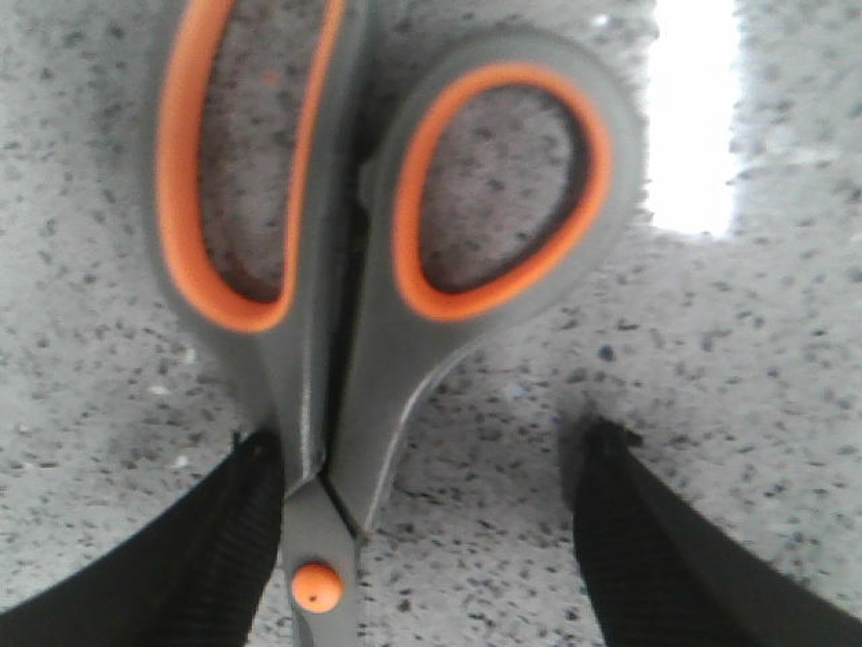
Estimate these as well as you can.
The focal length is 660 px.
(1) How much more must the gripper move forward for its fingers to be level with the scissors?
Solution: 0.5in
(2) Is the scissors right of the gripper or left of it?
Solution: left
